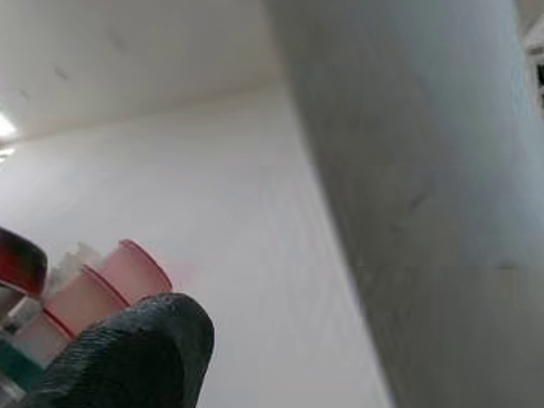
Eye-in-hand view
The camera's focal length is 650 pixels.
Input: In this picture, how far from the camera is the spot at pixel (533,391)?
Output: about 7.6 cm
Input: How far is the spot at pixel (160,370) to the spot at pixel (435,167)?
Output: about 4.4 cm
Input: What is the distance between the spot at pixel (385,152) and the spot at pixel (120,388), measured point to point?
Output: about 4.1 cm
Input: What's the range from the camera to the spot at pixel (385,152)?
Output: about 7.5 cm
